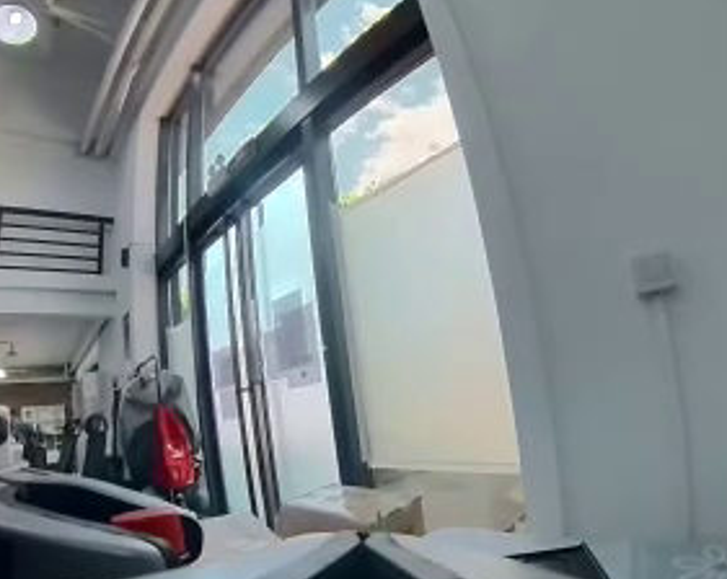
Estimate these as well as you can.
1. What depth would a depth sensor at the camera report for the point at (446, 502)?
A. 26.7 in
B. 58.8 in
B.
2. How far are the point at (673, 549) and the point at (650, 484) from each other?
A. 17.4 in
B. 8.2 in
B.
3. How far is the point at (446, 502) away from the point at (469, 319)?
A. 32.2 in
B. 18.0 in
A.
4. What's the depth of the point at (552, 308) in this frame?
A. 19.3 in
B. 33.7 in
B.
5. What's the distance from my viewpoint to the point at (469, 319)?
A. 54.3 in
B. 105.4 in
A.
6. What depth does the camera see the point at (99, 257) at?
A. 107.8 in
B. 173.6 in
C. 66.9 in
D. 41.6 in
B.
